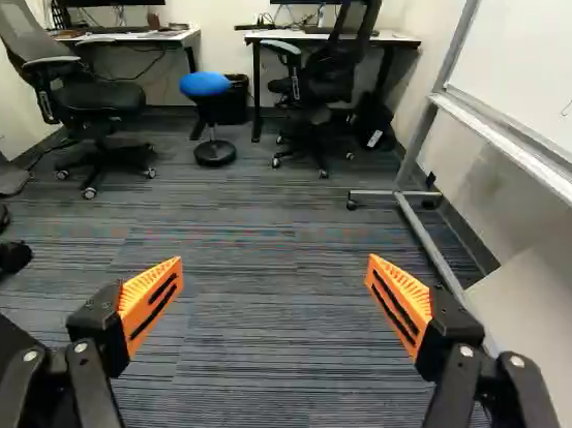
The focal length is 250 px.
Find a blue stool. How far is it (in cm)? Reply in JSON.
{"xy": [205, 87], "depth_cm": 145.4}
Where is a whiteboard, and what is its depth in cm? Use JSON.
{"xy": [522, 66], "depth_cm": 68.9}
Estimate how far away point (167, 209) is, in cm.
147.7
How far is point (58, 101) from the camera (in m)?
1.241
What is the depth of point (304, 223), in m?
1.392
